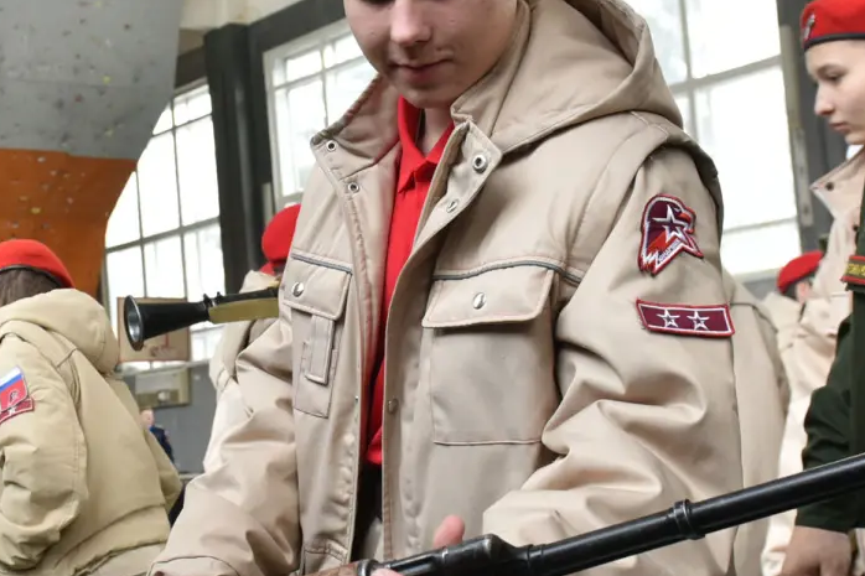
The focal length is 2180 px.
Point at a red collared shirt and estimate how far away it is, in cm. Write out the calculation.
Pixel: (400, 247)
Opposite edges: (367, 460), (418, 109)
Span in the image = sqrt((418 - 367)**2 + (460 - 109)**2) = 355 px
Actual span ~ 29.2 cm
Depth = focal length * actual span / span in the image = 2180 * 29.2 / 355 = 179.3 cm
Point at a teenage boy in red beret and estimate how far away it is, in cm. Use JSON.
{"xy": [487, 341], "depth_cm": 164.6}
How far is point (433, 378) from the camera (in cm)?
167.6
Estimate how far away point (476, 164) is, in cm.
167.5
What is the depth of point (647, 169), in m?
1.644
